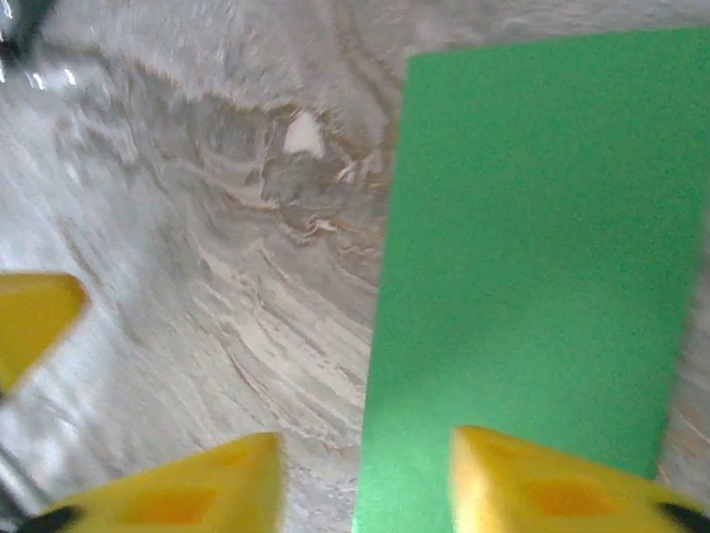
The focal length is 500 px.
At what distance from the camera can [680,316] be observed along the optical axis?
126 mm

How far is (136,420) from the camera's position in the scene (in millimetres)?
296

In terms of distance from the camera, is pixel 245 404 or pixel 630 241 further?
pixel 245 404

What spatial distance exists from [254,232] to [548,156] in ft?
0.423

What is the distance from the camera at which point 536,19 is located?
142mm

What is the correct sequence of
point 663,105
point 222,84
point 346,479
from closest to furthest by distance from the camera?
point 663,105 < point 346,479 < point 222,84

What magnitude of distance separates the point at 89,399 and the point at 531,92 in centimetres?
32.6

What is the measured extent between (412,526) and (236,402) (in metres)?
0.101

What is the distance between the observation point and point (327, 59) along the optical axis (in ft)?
0.620

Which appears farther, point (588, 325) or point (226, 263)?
point (226, 263)

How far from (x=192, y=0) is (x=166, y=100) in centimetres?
4.9

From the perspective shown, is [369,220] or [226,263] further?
[226,263]

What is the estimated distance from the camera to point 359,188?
185 millimetres

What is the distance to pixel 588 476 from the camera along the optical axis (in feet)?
0.231

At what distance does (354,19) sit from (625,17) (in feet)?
0.301

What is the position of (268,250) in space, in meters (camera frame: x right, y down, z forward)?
(-0.038, -0.007, 0.216)

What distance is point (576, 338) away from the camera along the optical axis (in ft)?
0.467

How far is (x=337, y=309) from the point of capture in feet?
0.641

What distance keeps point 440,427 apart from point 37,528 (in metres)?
0.132

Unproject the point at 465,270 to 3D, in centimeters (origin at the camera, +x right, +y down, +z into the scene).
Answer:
(3.6, 0.1, 16.2)

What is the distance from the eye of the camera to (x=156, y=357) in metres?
0.277

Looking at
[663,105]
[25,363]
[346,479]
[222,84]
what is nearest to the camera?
[663,105]

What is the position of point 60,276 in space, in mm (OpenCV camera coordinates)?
(-116, 4, 195)
